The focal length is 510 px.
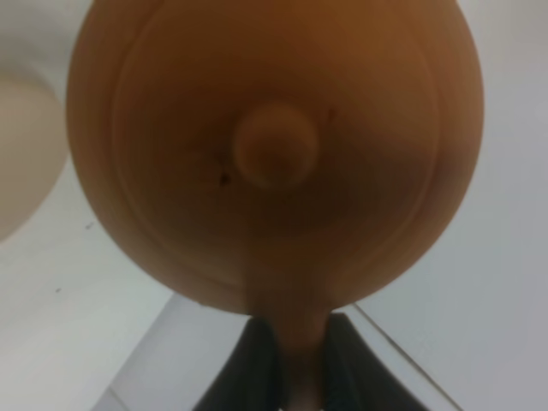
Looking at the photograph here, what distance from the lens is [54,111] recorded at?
20.9 centimetres

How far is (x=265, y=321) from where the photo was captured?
0.364 ft

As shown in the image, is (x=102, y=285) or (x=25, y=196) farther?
(x=102, y=285)

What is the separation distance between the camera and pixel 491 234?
42.2 cm

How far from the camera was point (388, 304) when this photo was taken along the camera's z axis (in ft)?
1.570

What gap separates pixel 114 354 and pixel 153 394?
0.304 ft

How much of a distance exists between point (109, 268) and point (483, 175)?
11.83 inches

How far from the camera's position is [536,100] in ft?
1.259

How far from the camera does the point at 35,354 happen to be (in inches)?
15.95

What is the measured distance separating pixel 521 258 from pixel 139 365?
47.5cm

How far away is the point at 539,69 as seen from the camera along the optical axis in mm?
377

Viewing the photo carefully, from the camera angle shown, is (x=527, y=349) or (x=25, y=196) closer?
(x=25, y=196)

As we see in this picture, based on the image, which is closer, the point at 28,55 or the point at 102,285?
the point at 28,55

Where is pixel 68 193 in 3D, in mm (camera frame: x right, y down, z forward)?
(-104, -8, 266)

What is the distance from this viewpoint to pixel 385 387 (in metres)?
0.084

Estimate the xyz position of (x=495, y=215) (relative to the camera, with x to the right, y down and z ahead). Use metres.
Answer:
(0.179, 0.005, 0.417)

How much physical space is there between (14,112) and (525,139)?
13.84 inches
